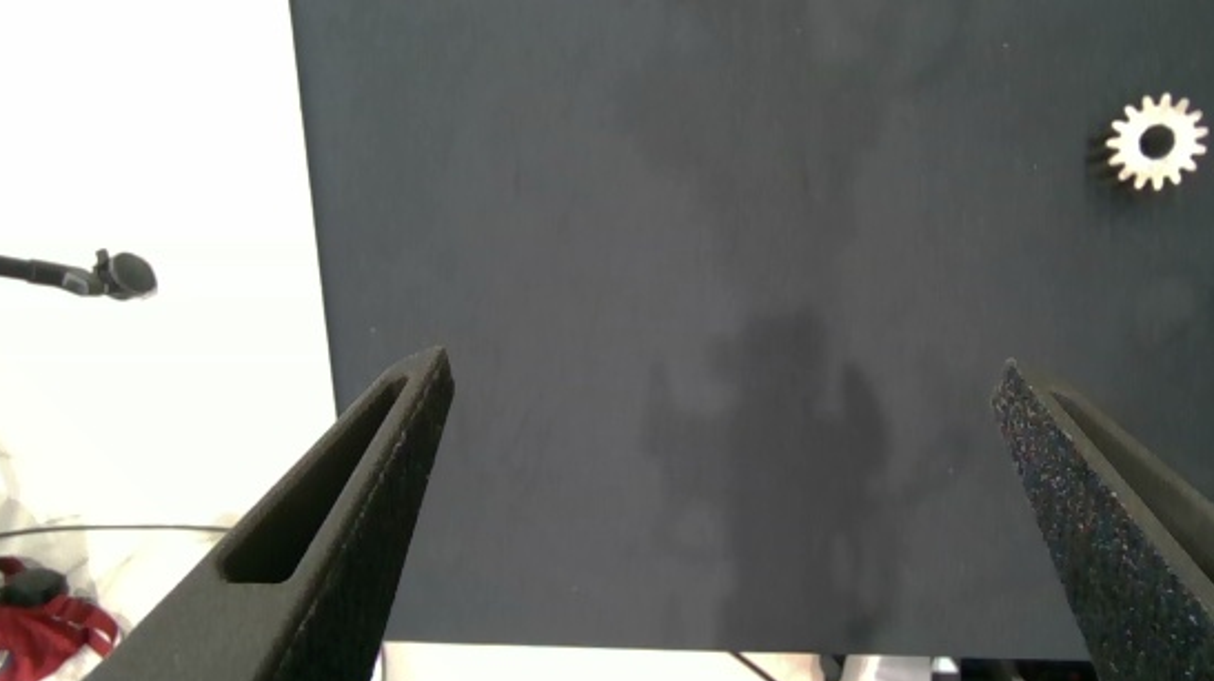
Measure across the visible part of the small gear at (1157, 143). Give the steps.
True size ~ 3.8 cm
Opposite edges: (1126, 117), (1189, 170)
Size in the image = sqrt((1189 - 1126)**2 + (170 - 117)**2) = 82 px
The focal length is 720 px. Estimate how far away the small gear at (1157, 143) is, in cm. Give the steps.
Distance from the camera = focal length * true size / size in the image = 720 * 3.8 / 82 = 33.4 cm
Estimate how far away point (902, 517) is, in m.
0.396
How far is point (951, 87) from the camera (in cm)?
36.4
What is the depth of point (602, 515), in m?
0.421
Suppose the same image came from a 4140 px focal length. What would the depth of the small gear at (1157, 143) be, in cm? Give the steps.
Distance from the camera = focal length * true size / size in the image = 4140 * 3.8 / 82 = 191.9 cm
